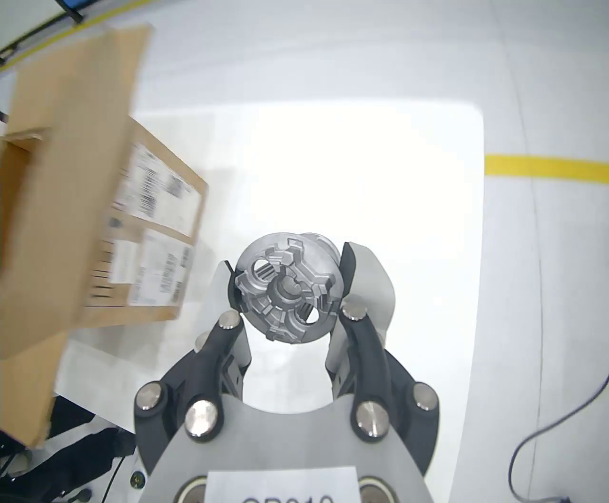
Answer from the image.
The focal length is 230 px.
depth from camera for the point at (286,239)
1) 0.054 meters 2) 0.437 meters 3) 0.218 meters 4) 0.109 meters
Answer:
4
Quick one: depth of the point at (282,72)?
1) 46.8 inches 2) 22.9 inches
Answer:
1
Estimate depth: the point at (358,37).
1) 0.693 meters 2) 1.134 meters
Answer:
2
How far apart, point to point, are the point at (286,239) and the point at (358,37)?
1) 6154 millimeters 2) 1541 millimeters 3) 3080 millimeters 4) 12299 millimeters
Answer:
2
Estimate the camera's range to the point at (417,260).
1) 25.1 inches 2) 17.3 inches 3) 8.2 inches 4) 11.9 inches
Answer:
4
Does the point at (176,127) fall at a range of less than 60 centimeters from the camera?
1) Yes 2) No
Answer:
1
